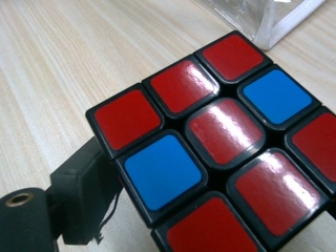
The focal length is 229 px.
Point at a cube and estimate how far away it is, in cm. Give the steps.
Location: (232, 142)
Endpoints: (204, 107), (245, 159)
Apparent span = sqrt((245 - 204)**2 + (159 - 107)**2) = 66 px
Actual span ~ 1.9 cm
Distance = focal length * actual span / apparent span = 229 * 1.9 / 66 = 6.6 cm
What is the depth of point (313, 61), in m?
0.145
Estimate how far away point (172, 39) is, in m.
0.161
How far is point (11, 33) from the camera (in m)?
0.176
